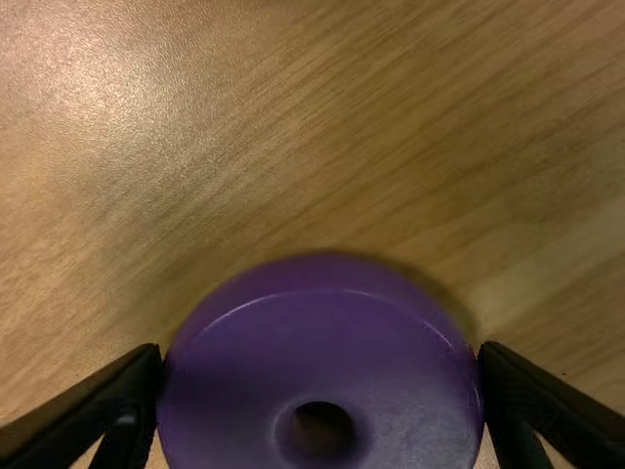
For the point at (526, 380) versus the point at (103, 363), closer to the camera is the point at (526, 380).
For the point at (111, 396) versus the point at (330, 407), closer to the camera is the point at (111, 396).
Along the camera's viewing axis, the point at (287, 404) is 82 mm out.
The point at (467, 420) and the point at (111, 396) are 72 mm apart.
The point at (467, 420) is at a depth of 83 mm.
